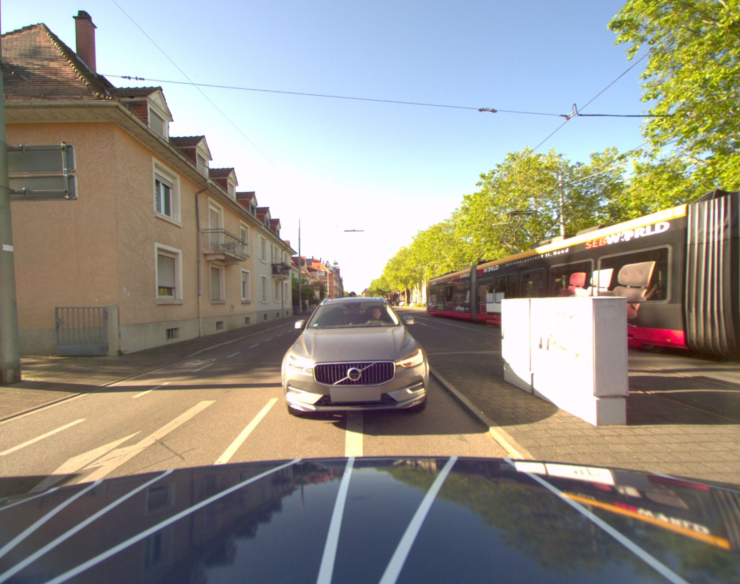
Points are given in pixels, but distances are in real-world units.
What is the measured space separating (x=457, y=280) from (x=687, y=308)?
529 inches

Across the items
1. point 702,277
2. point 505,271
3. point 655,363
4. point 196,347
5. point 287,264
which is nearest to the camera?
point 702,277

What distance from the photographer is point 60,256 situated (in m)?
8.68

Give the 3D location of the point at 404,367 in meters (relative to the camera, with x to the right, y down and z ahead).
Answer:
(0.39, 0.89, 3.51)

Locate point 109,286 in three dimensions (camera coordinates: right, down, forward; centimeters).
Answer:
(-802, -17, 879)

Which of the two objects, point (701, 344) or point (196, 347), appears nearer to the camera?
point (701, 344)

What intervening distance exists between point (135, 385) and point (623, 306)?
1179 cm

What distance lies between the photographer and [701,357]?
627 cm

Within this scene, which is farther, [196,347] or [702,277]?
[196,347]

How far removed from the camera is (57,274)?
28.4 ft

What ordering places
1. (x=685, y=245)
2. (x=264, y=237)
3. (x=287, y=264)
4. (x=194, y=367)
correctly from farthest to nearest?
(x=287, y=264)
(x=264, y=237)
(x=194, y=367)
(x=685, y=245)

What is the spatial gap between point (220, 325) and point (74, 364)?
8.04m

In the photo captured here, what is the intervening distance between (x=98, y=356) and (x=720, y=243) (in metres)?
15.0

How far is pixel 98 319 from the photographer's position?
8690mm

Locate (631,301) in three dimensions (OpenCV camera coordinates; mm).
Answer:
(6284, 258, 7722)

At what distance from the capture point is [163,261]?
11415 mm

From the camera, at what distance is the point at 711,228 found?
6166 mm

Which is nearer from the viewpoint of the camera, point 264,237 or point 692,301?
point 692,301

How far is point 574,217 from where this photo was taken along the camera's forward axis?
30.3 m

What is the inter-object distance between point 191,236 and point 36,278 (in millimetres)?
5459

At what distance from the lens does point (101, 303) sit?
8751mm

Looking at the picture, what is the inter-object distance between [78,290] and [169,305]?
111 inches

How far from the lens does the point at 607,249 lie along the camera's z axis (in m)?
8.52
